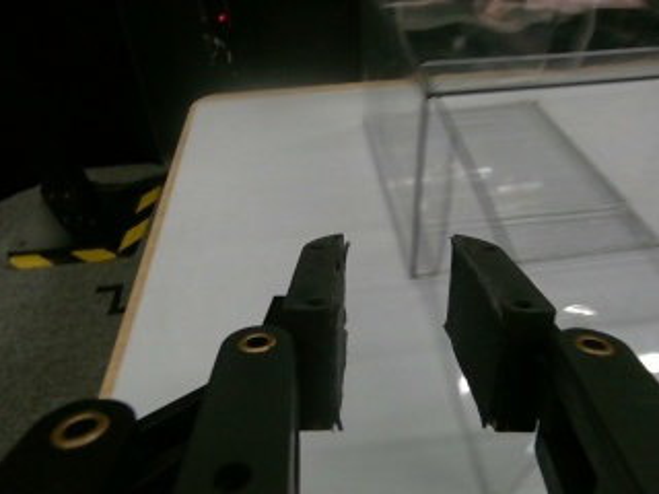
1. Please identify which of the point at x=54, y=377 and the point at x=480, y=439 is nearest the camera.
The point at x=480, y=439.
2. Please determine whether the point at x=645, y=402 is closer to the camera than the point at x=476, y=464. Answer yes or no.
Yes.
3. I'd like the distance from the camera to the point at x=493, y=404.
76 millimetres.
